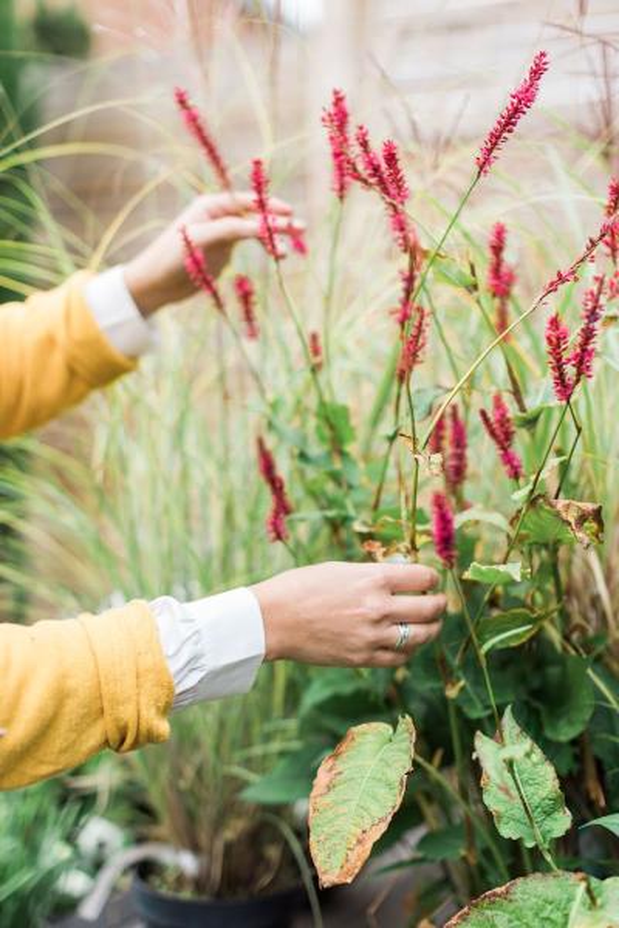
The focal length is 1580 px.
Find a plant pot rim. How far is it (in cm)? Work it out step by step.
Location: (209, 900)
Endpoints: (133, 887), (304, 896)
Size in the image = √((304 − 133)² + (896 − 887)²) = 171 px
True size ≈ 16.9 cm
Depth = focal length × true size / size in the image = 1580 × 16.9 / 171 = 156.2 cm
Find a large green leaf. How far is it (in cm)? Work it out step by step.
Location: (358, 797)
Endpoints: (321, 883), (403, 716)
Size in the image = √((403 − 321)² + (883 − 716)²) = 186 px
True size ≈ 12.0 cm
Depth = focal length × true size / size in the image = 1580 × 12.0 / 186 = 101.9 cm
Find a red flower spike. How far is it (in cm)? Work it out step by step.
Location: (512, 113)
Endpoints: (478, 174), (547, 54)
Size in the image = √((547 − 478)² + (174 − 54)²) = 138 px
True size ≈ 8.4 cm
Depth = focal length × true size / size in the image = 1580 × 8.4 / 138 = 96.2 cm
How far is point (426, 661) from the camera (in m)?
1.252
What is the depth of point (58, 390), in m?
1.576
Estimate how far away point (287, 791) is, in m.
1.377
